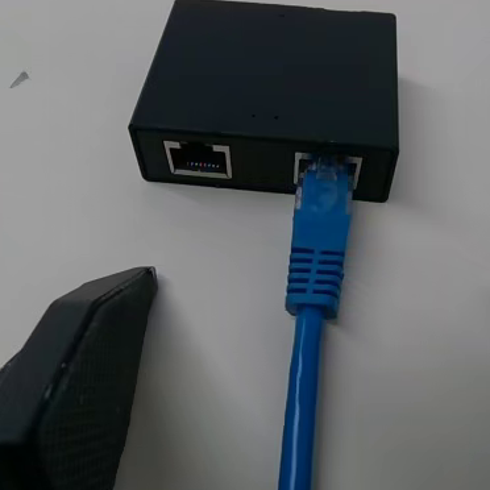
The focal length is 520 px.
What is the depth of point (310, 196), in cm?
10.4
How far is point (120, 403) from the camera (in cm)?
8.0
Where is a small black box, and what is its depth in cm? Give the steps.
Location: (256, 87)
Edge pixels: (144, 85), (397, 108)
Apparent size = √((397 - 144)² + (108 - 85)²) = 254 px
Real size ≈ 5.4 cm
Depth = focal length · real size / apparent size = 520 · 5.4 / 254 = 11.1 cm
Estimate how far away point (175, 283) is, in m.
0.11
